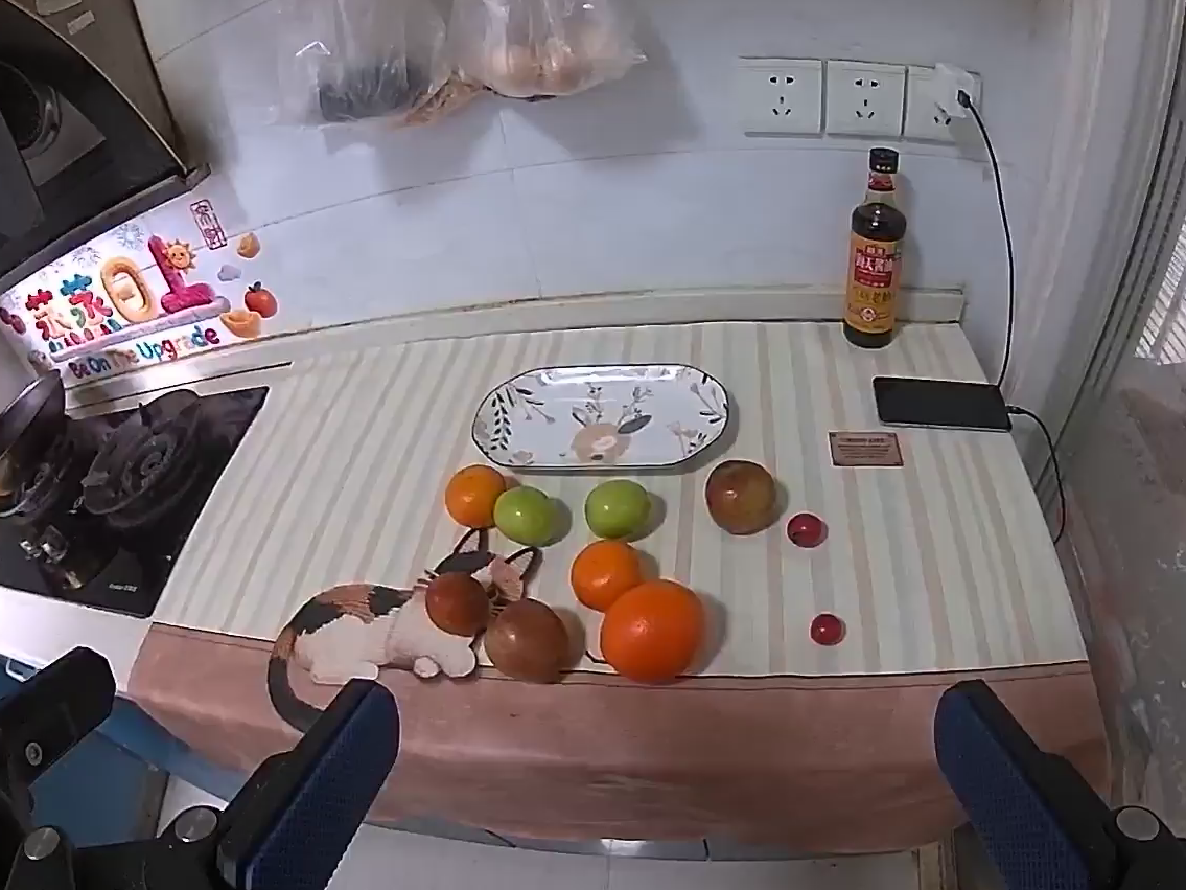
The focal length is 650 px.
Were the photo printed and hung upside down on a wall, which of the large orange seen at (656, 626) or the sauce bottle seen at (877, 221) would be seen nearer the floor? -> The sauce bottle.
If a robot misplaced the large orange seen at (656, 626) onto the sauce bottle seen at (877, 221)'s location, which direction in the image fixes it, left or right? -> Left.
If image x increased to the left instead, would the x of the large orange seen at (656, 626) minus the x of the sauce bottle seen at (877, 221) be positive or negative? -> Positive.
